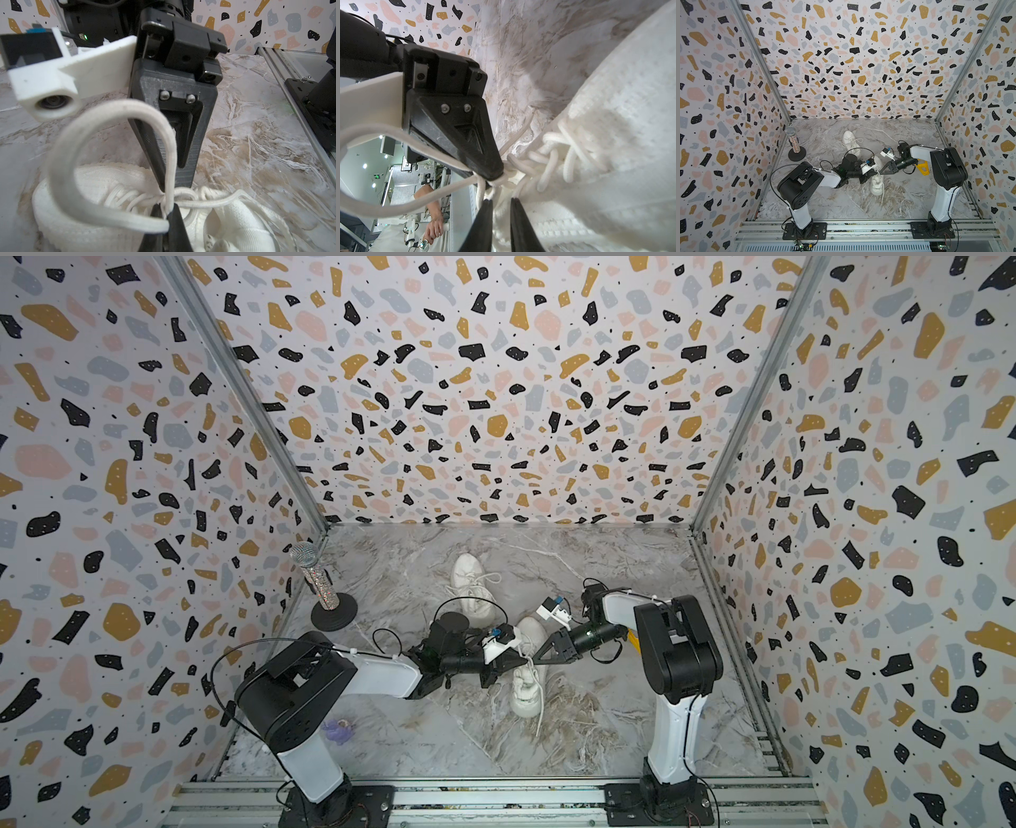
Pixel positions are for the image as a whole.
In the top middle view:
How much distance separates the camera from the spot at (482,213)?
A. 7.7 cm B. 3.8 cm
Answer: A
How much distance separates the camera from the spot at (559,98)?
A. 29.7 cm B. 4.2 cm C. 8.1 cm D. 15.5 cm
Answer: D
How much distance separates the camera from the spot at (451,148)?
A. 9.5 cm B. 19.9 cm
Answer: A
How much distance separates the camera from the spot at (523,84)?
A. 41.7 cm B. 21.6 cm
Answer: B
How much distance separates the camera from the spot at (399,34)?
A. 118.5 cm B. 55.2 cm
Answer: B
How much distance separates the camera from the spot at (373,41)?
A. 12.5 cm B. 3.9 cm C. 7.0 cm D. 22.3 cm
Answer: A
